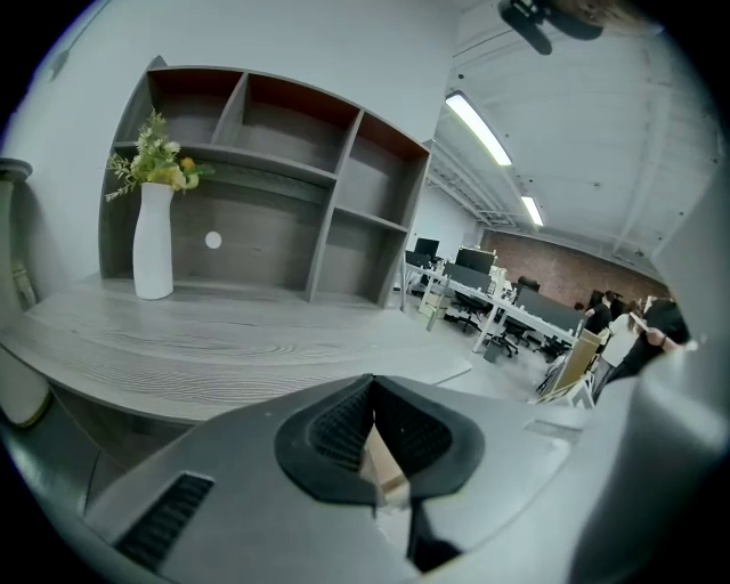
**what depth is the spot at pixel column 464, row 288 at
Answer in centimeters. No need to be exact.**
It's roughly 231cm from the lens.

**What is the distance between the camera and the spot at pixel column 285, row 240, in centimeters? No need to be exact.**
The camera is 49cm from the spot at pixel column 285, row 240.

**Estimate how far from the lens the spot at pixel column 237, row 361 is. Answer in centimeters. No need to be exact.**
The depth is 21cm.

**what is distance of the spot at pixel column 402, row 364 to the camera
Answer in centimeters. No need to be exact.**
About 32cm from the camera.

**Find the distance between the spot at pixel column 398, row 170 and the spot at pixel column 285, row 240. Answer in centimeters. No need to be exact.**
They're about 48cm apart.

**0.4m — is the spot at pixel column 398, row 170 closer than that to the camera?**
no

